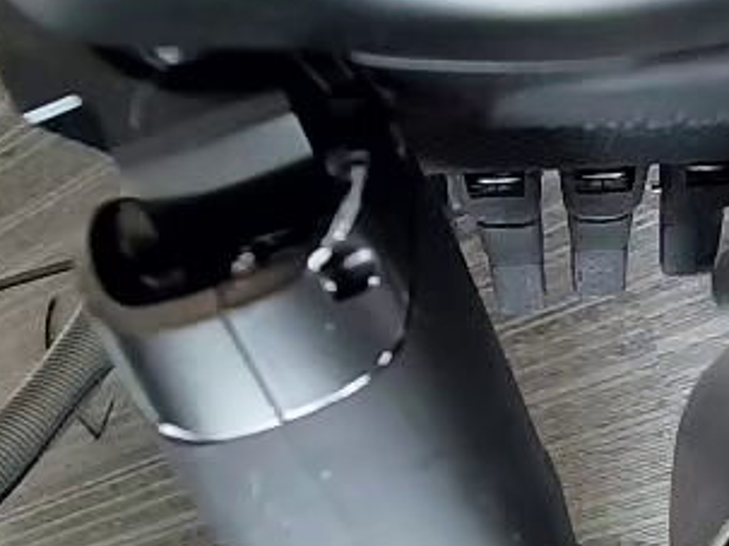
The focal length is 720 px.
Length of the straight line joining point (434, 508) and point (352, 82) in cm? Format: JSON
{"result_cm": 3.9}

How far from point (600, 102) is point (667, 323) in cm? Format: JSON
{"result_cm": 52.2}

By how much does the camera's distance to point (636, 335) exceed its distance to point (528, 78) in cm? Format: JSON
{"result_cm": 48.5}

